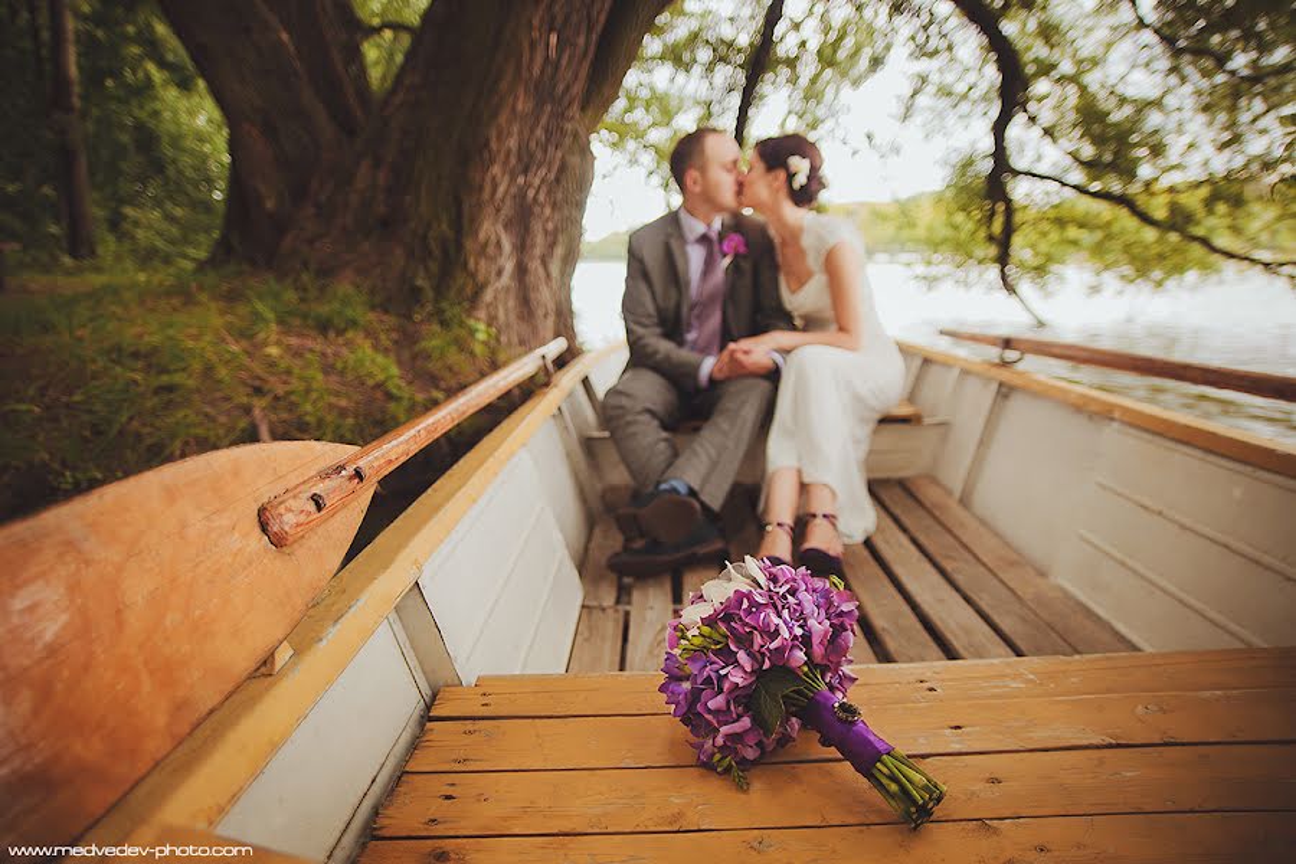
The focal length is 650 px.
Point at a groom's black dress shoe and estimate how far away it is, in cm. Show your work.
Pixel: (671, 553)
Endpoints: (608, 568), (723, 540)
Apparent span = √((723 - 608)² + (568 - 540)²) = 118 px
True span ≈ 27.7 cm
Depth = focal length · true span / apparent span = 650 · 27.7 / 118 = 152.6 cm
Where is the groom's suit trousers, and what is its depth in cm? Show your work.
Pixel: (666, 411)
Endpoints: (606, 424), (756, 434)
Apparent span = √((756 - 606)² + (434 - 424)²) = 150 px
True span ≈ 38.5 cm
Depth = focal length · true span / apparent span = 650 · 38.5 / 150 = 166.8 cm
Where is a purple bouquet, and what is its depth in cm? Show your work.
Pixel: (778, 678)
Endpoints: (691, 601), (930, 814)
Apparent span = √((930 - 691)² + (814 - 601)²) = 320 px
True span ≈ 40.8 cm
Depth = focal length · true span / apparent span = 650 · 40.8 / 320 = 82.9 cm
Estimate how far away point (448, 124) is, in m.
1.910
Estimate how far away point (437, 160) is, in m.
1.927
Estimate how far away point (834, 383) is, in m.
1.565
